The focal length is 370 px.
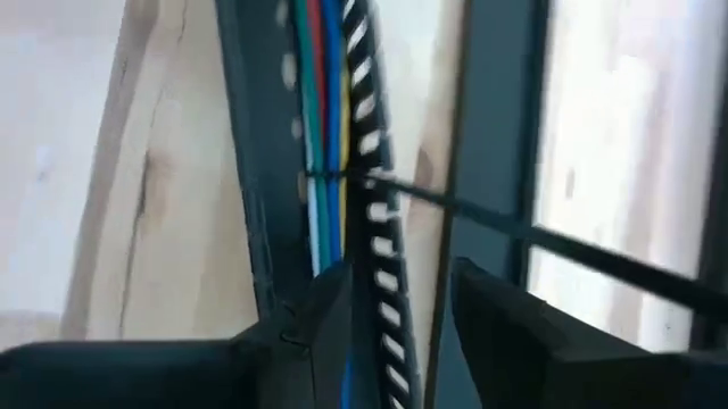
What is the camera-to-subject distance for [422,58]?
18.6 centimetres

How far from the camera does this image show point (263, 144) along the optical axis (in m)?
0.15

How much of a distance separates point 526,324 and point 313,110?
124 millimetres

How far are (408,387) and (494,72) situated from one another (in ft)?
0.55

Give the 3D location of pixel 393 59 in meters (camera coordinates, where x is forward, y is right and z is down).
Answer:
(0.181, 0.013, -0.073)

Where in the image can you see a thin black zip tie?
(340, 172)

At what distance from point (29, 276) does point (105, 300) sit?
2.6 centimetres

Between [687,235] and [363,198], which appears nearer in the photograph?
[363,198]

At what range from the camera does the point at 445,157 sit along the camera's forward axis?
0.19 m

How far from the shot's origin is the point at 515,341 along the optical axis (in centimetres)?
6.8

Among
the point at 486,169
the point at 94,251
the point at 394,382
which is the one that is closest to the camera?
the point at 94,251

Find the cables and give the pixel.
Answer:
(324, 114)

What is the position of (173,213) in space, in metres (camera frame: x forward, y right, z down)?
(0.149, -0.078, 0.002)

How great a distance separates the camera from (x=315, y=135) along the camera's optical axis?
16.0 cm

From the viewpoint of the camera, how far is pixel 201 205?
152mm

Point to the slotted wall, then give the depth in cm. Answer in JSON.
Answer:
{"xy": [387, 330], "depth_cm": 17.1}

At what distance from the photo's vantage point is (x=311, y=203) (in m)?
0.16

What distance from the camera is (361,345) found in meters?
0.17

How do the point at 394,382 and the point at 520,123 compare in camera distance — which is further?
the point at 520,123

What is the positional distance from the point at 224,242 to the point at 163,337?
0.147ft
